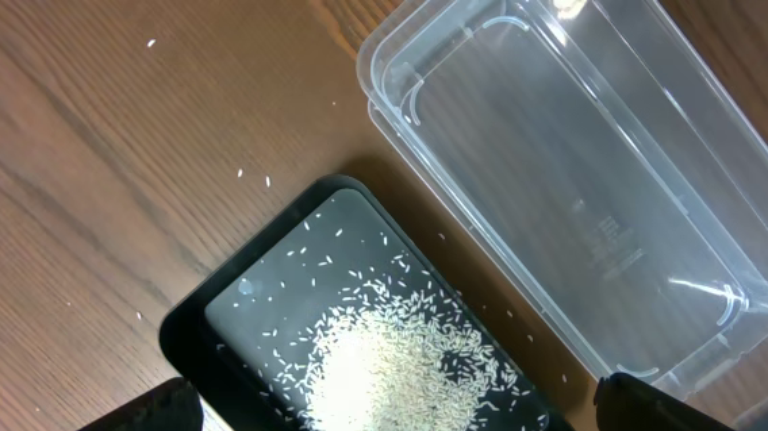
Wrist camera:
- Is the black tray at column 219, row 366 to the gripper's left or to its right?
- The answer is left.
- How far does the arm still need to advance before the fingertips are even with the black tray?
- I'd say 19.6 cm.
